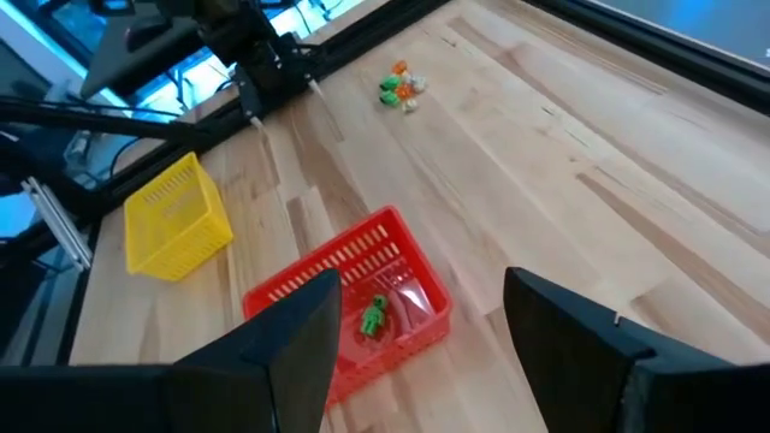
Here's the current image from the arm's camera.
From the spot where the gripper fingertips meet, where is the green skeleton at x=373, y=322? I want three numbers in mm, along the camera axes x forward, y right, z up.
(206, -26, -68)
